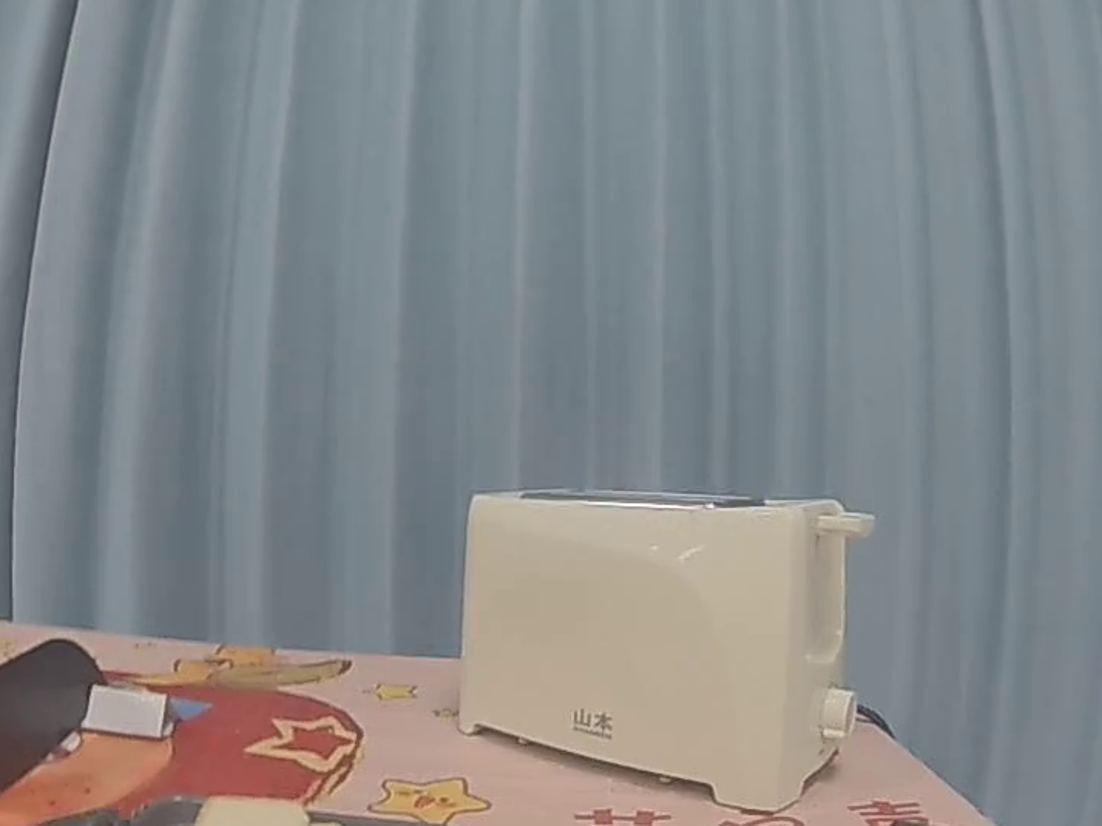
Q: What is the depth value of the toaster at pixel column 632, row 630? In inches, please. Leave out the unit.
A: 17.0
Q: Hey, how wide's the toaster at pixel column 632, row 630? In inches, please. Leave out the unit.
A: 6.1
